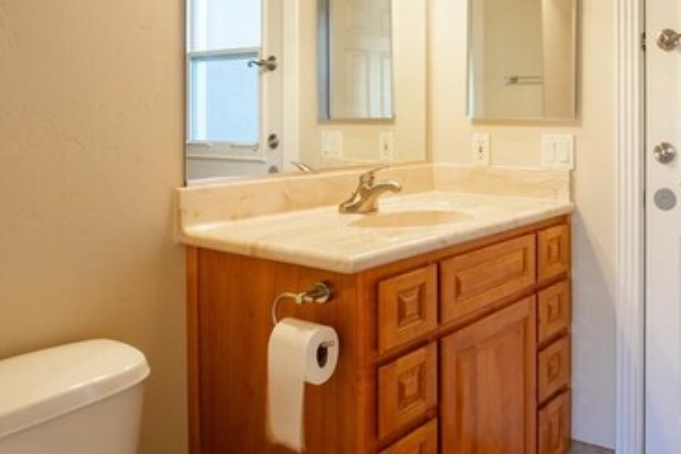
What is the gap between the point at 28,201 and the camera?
1.54 m

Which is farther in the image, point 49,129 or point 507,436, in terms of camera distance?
point 507,436

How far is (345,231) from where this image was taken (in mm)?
1749

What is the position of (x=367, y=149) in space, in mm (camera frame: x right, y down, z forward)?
(91, -250, 2386)

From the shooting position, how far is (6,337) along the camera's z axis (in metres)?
1.51

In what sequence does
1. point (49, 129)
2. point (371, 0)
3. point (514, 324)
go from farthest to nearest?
1. point (371, 0)
2. point (514, 324)
3. point (49, 129)

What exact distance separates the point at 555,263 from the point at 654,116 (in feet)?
1.69

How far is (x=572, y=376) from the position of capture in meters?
2.28

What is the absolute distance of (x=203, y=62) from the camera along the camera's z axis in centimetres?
183

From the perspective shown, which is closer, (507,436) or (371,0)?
(507,436)

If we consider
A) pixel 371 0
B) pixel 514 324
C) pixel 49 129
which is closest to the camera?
pixel 49 129

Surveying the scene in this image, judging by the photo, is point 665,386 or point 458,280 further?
point 665,386

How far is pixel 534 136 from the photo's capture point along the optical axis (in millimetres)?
2312

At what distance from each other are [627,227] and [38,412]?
5.30ft

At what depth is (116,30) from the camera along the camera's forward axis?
165 cm

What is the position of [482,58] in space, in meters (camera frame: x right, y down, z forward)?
(0.47, -0.56, 2.40)

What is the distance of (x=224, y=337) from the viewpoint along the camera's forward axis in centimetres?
172

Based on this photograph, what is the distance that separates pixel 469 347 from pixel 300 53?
968 millimetres

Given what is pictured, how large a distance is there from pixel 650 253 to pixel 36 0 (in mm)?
1699

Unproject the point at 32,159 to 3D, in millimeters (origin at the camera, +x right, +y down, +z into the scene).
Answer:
(-597, -134, 1533)

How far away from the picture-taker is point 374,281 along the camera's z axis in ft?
4.85

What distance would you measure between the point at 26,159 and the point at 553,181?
1.47m

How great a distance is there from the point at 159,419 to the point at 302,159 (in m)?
0.80
